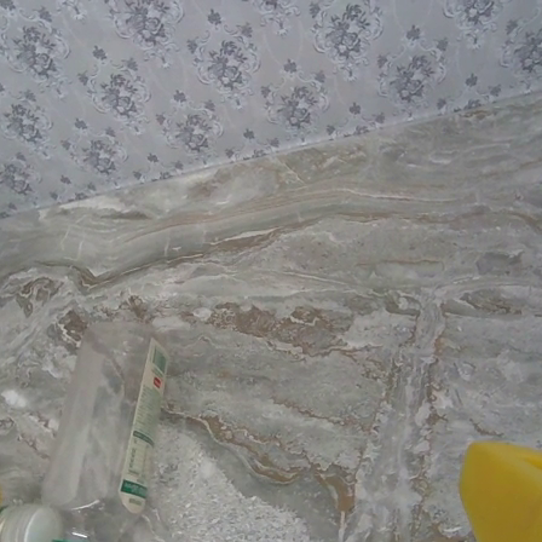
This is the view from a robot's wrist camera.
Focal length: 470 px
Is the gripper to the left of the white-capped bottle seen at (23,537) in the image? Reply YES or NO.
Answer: NO
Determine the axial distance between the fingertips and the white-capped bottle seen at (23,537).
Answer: The forward offset of the white-capped bottle seen at (23,537) from the gripper's fingertips along the tool axis is 137mm.
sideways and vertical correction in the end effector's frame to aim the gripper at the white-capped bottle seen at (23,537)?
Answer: The alignment correction needed for the white-capped bottle seen at (23,537) in the tool frame is 130mm left and 202mm down.
